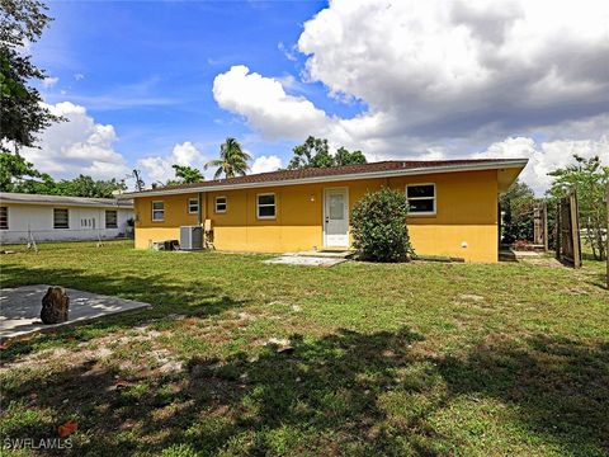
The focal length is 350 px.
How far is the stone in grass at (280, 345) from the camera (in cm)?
359.8
